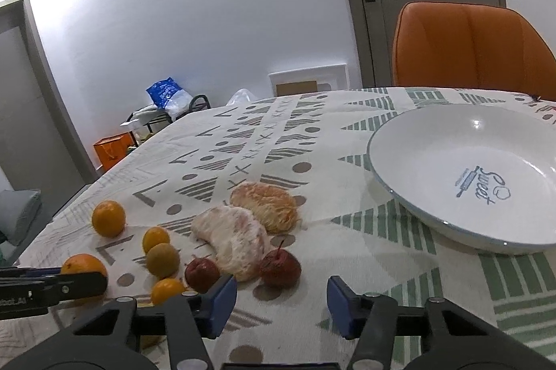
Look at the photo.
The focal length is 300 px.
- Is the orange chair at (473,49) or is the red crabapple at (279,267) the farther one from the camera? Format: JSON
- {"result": "orange chair"}
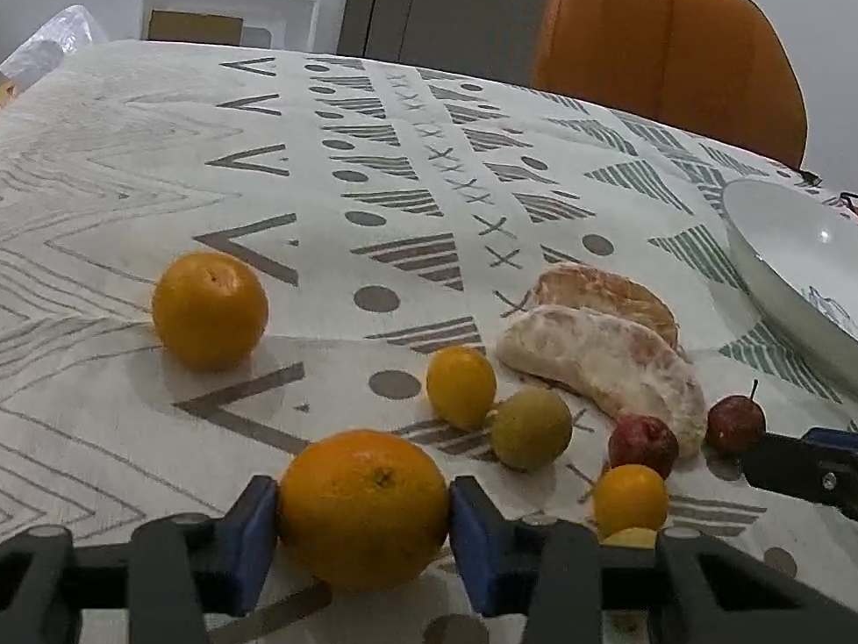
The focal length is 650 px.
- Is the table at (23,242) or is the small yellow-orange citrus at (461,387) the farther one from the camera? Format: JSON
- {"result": "table"}
